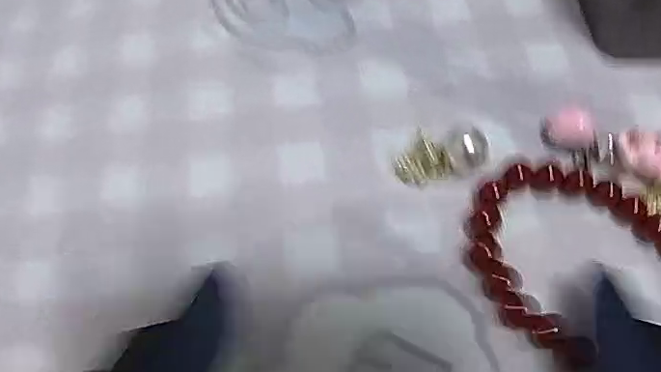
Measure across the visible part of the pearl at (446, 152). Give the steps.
True size ≈ 2.4 cm
Endpoints: (393, 164), (488, 144)
Size in pixels = √((488 − 393)² + (164 − 144)²) = 97 px
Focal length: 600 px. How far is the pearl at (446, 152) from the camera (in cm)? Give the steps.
Depth = focal length × true size / size in pixels = 600 × 2.4 / 97 = 14.8 cm
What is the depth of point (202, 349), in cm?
9.6
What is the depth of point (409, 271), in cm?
13.1
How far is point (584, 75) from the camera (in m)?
0.17
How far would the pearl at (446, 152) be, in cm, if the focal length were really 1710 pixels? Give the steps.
Depth = focal length × true size / size in pixels = 1710 × 2.4 / 97 = 42.3 cm
